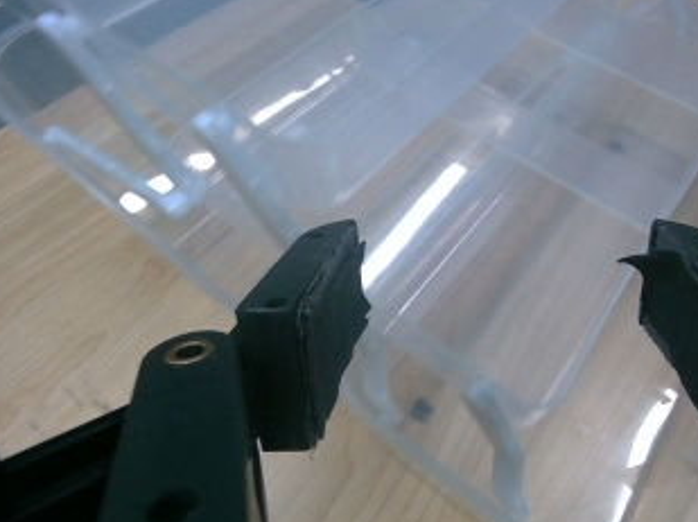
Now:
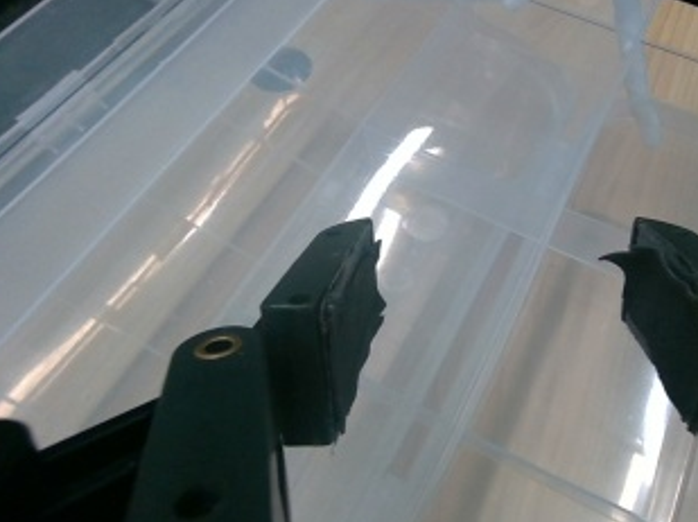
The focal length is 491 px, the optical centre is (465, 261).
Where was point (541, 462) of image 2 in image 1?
[549, 294]
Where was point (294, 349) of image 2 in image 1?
on the gripper
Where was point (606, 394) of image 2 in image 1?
[613, 256]
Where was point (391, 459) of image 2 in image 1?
[423, 269]
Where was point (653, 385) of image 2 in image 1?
hidden
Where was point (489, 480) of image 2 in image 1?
[503, 298]
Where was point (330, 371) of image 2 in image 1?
on the gripper
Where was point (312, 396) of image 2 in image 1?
on the gripper
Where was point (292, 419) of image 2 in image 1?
on the gripper
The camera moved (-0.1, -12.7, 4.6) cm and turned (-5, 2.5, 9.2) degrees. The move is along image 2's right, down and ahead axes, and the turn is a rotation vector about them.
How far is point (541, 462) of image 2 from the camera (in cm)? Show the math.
Same point in image 1: (549, 294)
Lens distortion: small
Without the rotation = (549, 294) rotated by (5, -2.5, -9.2) degrees = (528, 239)
Disparity in y = 239 - 462 = -223 px
Pixels from centre = 239 - 261 = -22 px
Depth = (focal length * move down - pixels from centre * move ahead) / disparity = (491 * (-12.7) - (-22) * 4.6) / (-223) = (-6235.7 - (-101.2)) / (-223) = -6134.5 / (-223) = 27.5 cm
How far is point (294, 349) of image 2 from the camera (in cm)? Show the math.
Same point in image 1: it moves with the camera, so can't triangulate
Depth by eye ≈ 7.6 cm
